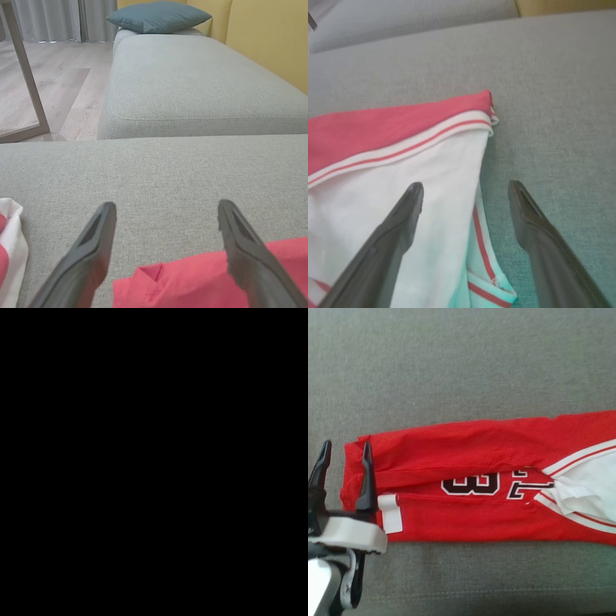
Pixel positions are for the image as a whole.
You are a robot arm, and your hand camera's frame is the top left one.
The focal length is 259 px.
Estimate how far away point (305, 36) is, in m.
0.751
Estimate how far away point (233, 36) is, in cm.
130.6
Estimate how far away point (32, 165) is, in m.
0.331
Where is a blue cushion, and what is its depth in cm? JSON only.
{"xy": [156, 16], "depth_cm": 142.9}
